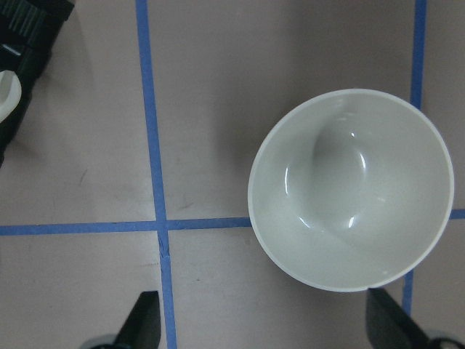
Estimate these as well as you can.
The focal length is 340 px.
alignment move for the bowl at (351, 181)? Answer: right 0.096 m and up 0.034 m
Report the distance the bowl at (351, 181) lies ahead of the fingertips along the gripper's heading. Answer: 0.162 m
